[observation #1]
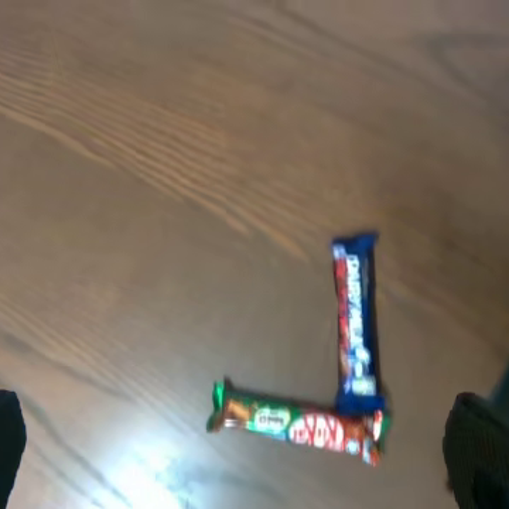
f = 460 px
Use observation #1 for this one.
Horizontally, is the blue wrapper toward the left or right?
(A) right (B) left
(A)
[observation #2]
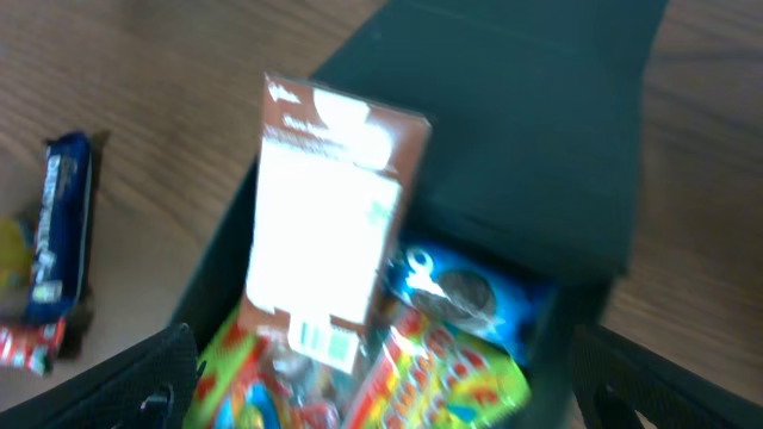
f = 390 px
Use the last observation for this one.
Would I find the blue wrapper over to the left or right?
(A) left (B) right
(A)
